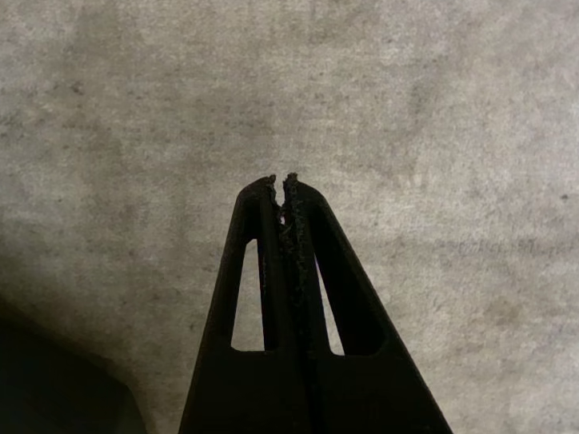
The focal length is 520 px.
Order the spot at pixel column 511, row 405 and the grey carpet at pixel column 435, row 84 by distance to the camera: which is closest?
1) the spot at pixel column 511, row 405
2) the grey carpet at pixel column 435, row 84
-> 2
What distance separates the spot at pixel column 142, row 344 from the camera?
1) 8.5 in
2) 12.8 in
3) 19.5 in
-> 3
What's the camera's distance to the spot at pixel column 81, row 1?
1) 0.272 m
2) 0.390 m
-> 2
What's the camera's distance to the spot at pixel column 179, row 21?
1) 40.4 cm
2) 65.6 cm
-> 1
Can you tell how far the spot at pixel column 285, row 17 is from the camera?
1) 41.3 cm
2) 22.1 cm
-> 1
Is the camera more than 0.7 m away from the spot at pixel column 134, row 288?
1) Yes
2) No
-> 2
